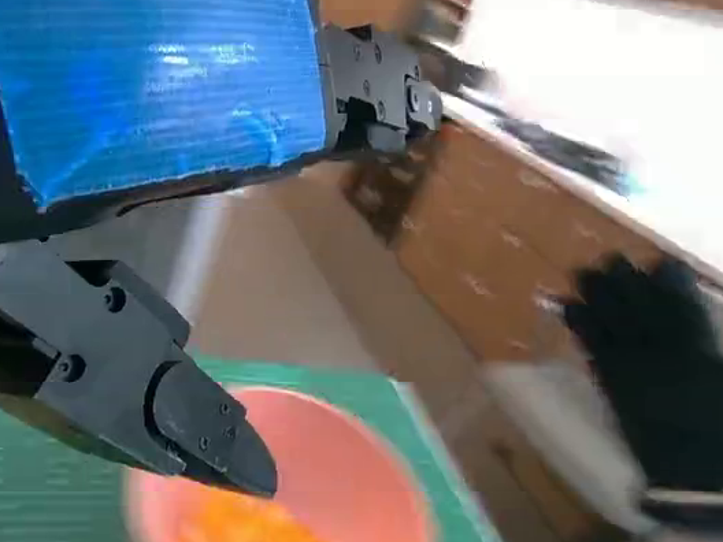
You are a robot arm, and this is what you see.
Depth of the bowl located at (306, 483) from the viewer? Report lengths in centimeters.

43.6 centimeters.

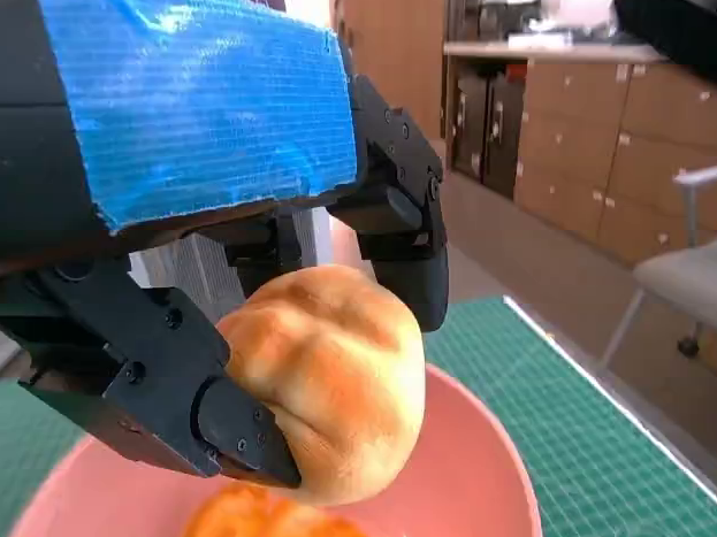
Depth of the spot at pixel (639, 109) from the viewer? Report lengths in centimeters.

180.7 centimeters.

